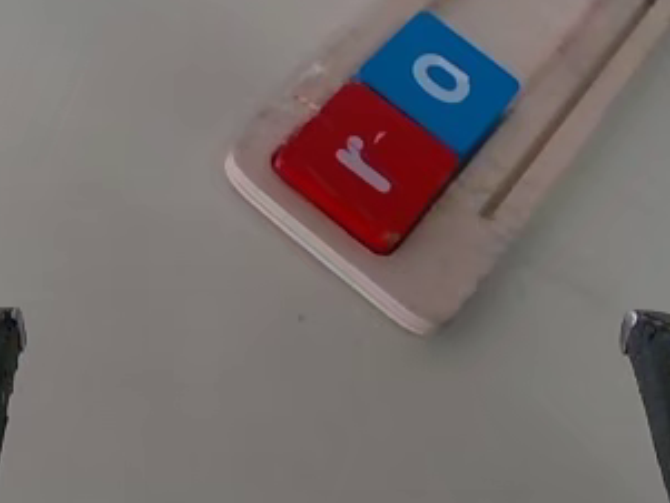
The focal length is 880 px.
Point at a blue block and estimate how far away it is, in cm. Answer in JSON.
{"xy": [426, 72], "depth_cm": 20.0}
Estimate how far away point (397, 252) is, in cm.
17.9
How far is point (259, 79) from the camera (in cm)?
19.0
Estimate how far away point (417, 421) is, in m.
0.163
